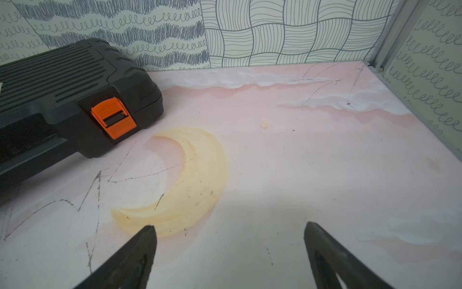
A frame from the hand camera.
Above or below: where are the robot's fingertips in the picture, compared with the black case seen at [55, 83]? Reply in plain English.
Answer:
In the picture, the robot's fingertips are below the black case seen at [55, 83].
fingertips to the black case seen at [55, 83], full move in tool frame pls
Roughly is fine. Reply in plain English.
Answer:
Measured from the fingertips in the gripper's frame, the black case seen at [55, 83] lies 0.24 m to the left, 0.05 m up and 0.17 m forward.
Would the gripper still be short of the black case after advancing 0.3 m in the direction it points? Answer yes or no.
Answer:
No.
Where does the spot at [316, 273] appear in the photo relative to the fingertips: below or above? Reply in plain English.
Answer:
In the photo, the spot at [316, 273] is below the fingertips.
